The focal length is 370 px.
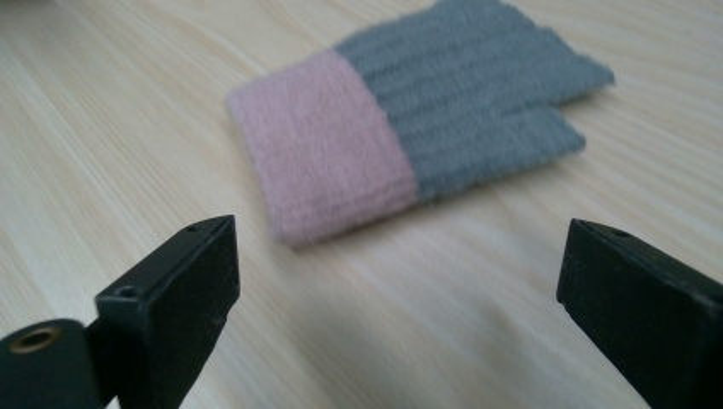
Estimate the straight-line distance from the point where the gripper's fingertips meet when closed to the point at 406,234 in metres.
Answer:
0.024

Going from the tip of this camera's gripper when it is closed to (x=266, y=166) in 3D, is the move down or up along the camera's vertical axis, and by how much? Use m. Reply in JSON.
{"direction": "up", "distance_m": 0.020}

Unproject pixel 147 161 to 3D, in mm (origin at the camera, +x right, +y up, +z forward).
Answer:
(-89, 18, 154)

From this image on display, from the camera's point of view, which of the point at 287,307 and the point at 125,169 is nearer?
the point at 287,307

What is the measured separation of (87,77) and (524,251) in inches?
8.37

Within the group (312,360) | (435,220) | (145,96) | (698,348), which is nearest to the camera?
(698,348)

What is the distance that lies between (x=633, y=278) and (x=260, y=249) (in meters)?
0.109

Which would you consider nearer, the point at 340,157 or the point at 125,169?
the point at 340,157

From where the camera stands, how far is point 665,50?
17.5 centimetres

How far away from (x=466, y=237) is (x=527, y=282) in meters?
0.025

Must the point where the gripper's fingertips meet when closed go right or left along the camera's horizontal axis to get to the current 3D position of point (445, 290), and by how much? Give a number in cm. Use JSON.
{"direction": "right", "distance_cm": 2.0}

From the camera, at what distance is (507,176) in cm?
14.6

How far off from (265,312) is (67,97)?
147mm

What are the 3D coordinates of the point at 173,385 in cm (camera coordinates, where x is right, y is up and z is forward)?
(-3.2, -3.1, 6.4)

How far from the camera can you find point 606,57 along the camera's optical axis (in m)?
0.175

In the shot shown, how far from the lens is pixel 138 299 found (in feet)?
0.185

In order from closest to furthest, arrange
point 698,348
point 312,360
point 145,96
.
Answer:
point 698,348, point 312,360, point 145,96

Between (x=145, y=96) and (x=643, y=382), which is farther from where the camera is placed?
(x=145, y=96)

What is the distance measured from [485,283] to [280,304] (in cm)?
6.9

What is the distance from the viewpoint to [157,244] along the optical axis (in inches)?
5.33

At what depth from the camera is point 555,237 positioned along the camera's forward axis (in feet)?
0.436

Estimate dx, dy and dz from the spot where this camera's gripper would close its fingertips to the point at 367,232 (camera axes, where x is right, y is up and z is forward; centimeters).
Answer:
(-0.6, -0.4, 2.3)

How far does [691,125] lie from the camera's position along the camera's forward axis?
6.11 inches

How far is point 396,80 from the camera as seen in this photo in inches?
5.83

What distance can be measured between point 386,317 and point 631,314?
0.227 ft

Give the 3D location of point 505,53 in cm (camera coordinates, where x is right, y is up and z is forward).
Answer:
(6.4, 6.6, 16.3)

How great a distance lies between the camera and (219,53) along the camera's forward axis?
18.4cm
